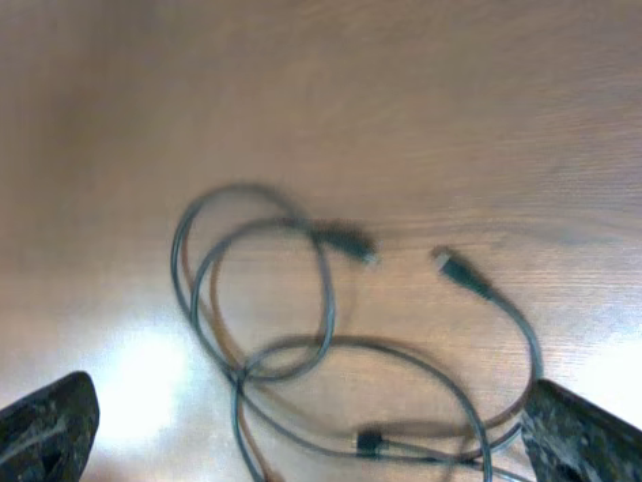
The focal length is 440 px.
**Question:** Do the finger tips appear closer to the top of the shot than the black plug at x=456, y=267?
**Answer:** no

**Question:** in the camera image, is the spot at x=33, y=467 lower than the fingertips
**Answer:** yes

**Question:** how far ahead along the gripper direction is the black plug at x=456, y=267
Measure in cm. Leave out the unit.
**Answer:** 20.6

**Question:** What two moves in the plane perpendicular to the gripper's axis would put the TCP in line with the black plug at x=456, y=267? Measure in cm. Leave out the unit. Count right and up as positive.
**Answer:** 9.9, -7.4

